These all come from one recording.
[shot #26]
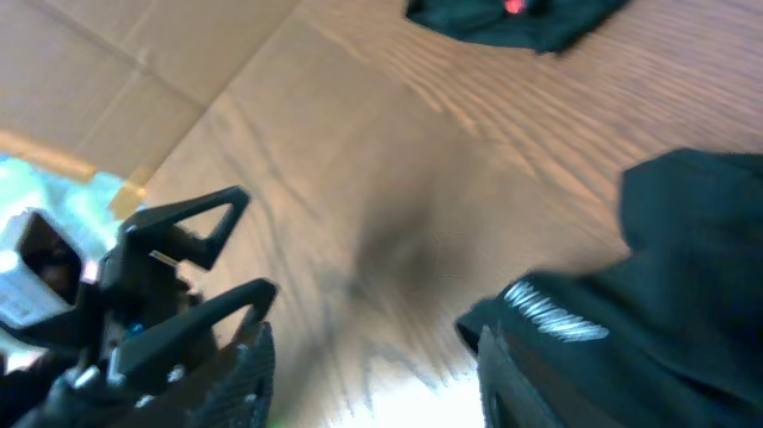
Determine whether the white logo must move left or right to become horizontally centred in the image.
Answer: Left.
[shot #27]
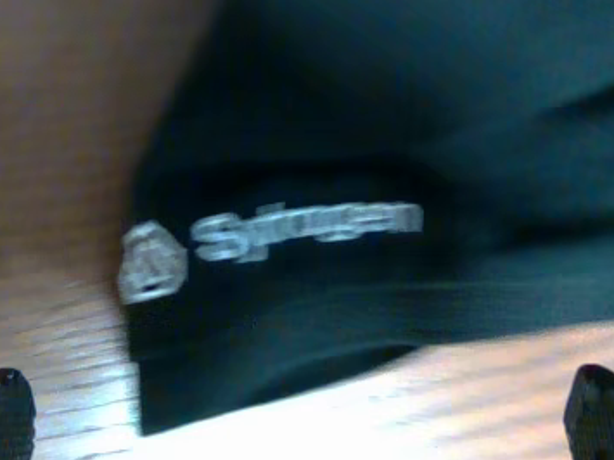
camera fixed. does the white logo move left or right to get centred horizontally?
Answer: Right.
